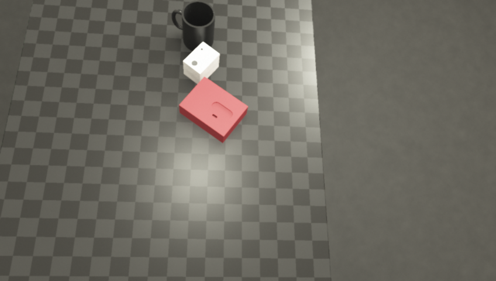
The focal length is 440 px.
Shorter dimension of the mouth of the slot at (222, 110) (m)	0.023
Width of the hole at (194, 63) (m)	0.016
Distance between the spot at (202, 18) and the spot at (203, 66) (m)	0.151
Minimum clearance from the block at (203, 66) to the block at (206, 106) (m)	0.006
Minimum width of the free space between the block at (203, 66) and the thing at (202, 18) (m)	0.009
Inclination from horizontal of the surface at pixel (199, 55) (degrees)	0
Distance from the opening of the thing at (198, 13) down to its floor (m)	0.097
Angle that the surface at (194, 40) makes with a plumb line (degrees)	0
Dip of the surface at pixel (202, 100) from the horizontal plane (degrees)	0
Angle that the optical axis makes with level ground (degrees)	67
